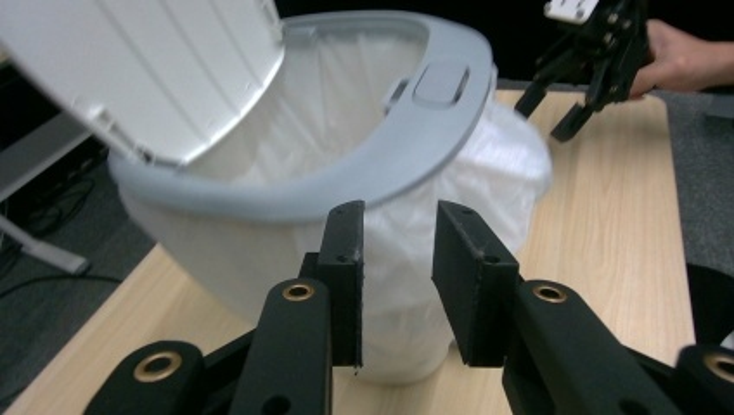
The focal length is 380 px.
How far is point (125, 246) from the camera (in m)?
1.53
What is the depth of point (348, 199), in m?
0.15
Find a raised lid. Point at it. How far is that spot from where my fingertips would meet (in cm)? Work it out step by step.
Where the fingertips would meet: pixel (399, 232), depth ~ 11.4 cm
Raised lid: pixel (148, 71), depth ~ 20.6 cm
Ahead = object depth - fingertip depth = 20.6 - 11.4 = 9.2 cm
Right of the fingertips ~ -13.1 cm
Down from the fingertips ~ -8.3 cm
Total distance = sqrt(ahead**2 + right**2 + down**2) = sqrt(9.2**2 + (-13.1)**2 + (-8.3)**2) = 18.0 cm
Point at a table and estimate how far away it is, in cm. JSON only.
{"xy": [615, 234], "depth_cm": 38.4}
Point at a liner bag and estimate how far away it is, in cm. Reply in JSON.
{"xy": [509, 156], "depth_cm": 15.9}
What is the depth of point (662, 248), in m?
0.36
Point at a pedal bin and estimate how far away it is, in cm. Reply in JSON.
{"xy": [286, 251], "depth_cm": 16.7}
